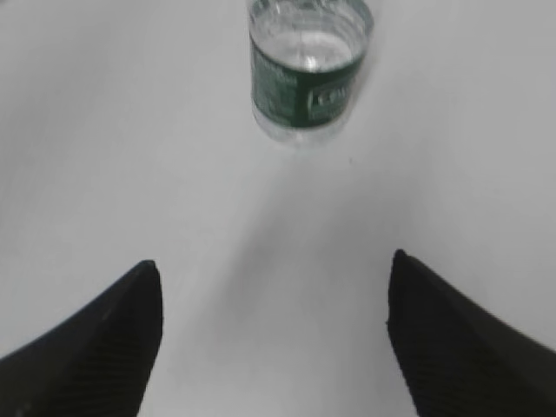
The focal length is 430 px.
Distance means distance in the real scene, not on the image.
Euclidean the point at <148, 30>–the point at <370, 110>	6.8 inches
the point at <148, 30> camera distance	12.4 inches
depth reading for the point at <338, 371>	8.6 inches
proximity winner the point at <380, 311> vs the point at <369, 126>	the point at <380, 311>
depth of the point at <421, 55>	12.1 inches
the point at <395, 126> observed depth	11.0 inches
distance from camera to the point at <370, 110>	11.2 inches
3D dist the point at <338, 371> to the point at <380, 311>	1.5 inches
